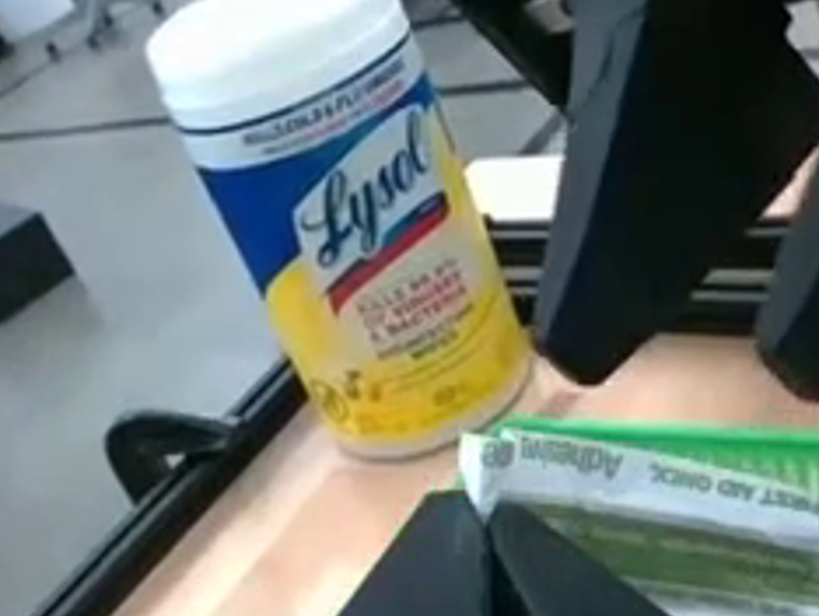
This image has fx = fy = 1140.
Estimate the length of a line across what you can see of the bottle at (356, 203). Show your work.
Actual size ≈ 10.0 cm
Edge pixels: (243, 256), (456, 157)
Size in the image = √((456 - 243)² + (256 - 157)²) = 235 px
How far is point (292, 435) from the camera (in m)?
0.580
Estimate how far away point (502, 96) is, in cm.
320.4
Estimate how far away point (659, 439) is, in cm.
40.1
